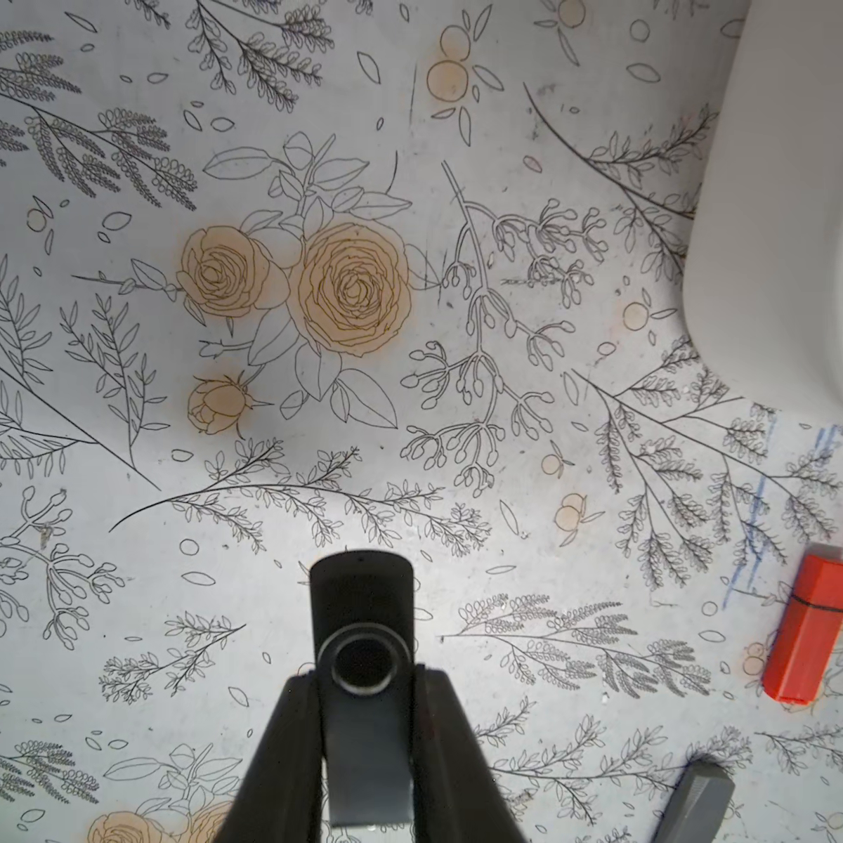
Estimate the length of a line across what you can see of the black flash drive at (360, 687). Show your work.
Real size ≈ 1.7 cm
Edge pixels: (318, 688), (412, 687)
Size in pixels = √((412 − 318)² + (688 − 687)²) = 94 px
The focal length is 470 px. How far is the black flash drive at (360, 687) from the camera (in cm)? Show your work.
Distance = focal length × real size ÷ size in pixels = 470 × 1.7 ÷ 94 = 8.5 cm
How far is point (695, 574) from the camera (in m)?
0.178
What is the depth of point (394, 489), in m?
0.164
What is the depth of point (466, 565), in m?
0.171
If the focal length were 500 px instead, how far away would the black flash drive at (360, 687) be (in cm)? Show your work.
Distance = focal length × real size ÷ size in pixels = 500 × 1.7 ÷ 94 = 9.0 cm
